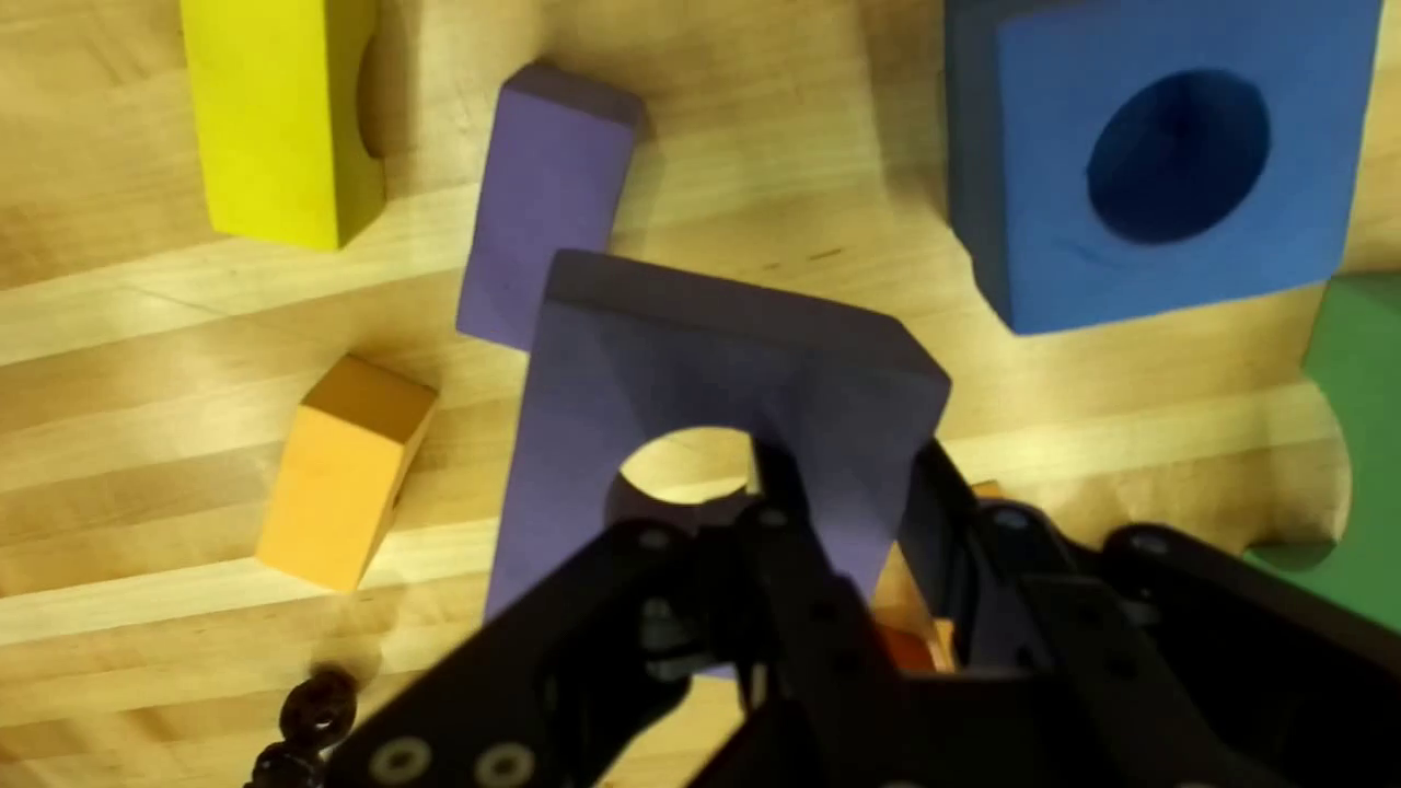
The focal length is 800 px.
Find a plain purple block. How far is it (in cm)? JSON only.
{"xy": [566, 118], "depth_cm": 21.3}
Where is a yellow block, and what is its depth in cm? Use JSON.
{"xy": [275, 50], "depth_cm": 20.5}
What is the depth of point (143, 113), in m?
0.252
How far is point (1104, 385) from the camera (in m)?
0.290
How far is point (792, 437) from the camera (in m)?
0.149
